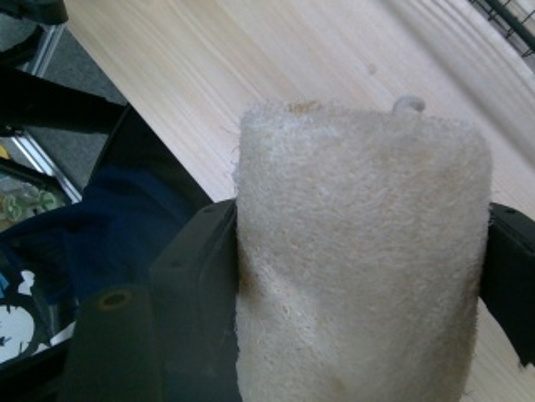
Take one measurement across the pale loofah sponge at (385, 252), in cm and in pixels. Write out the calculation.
Actual size ≈ 5.4 cm
Opposite edges: (241, 252), (482, 252)
Apparent size = 482 - 241 = 241 px
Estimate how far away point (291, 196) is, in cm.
7.1
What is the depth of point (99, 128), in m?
0.528
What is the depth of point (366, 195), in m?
0.068
